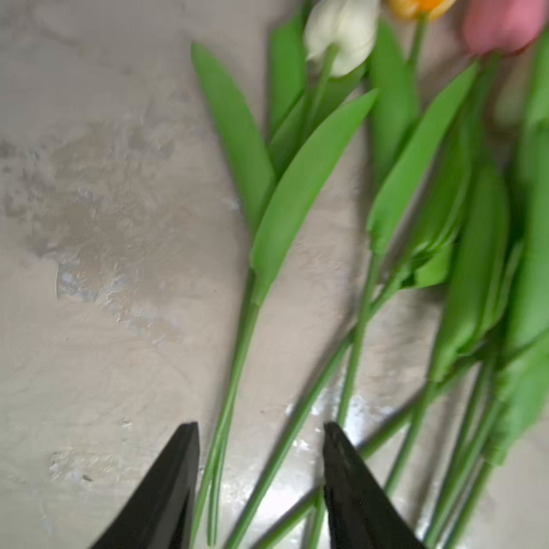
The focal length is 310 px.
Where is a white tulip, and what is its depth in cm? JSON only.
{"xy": [343, 21], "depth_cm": 14.1}
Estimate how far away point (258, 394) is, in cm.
16.5
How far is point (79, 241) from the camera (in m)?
0.165
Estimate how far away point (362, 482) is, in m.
0.071
